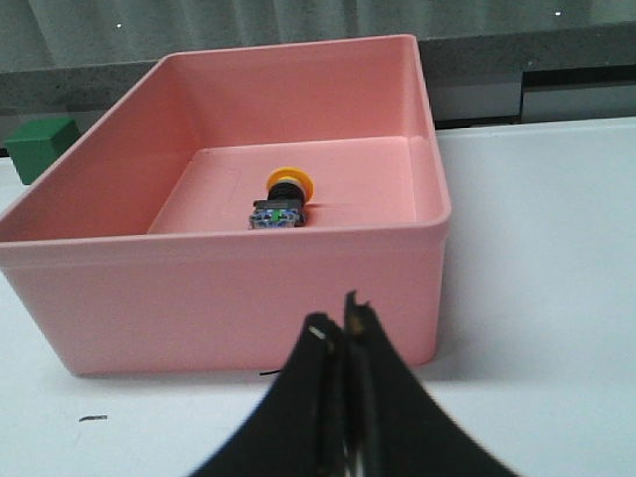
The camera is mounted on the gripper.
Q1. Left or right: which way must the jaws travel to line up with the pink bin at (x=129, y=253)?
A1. Left

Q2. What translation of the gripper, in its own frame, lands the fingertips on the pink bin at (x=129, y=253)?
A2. Left 10.3 centimeters, down 5.3 centimeters, forward 15.6 centimeters

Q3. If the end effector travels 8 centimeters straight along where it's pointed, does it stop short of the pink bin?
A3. Yes

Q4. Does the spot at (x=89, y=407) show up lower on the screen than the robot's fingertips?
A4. Yes

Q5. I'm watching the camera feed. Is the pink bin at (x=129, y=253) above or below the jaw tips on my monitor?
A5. Above

